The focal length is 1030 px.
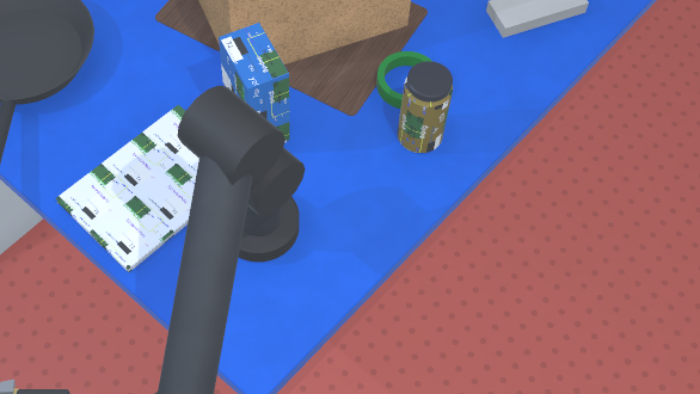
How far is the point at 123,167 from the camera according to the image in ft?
4.990

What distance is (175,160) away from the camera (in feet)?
5.024

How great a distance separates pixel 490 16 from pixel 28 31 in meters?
0.757

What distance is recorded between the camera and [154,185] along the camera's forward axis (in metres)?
1.508

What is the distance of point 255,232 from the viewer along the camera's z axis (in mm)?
1434

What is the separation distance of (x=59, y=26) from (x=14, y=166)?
27.0cm

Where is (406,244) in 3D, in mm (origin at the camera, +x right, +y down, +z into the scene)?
(81, 68, 1488)

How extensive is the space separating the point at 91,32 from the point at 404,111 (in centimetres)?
51.6

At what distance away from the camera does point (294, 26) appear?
1573 mm

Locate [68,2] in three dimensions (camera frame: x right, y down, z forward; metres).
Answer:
(-0.456, -0.315, 1.651)

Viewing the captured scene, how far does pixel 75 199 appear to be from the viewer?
4.886 ft

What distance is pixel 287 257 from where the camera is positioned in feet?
4.818

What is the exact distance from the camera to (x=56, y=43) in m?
1.642

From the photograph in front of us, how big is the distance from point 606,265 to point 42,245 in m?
1.361

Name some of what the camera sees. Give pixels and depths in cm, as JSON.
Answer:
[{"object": "box", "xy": [536, 6], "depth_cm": 169.4}, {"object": "book", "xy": [137, 194], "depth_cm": 149.9}, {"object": "jar", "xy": [424, 106], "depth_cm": 146.0}]
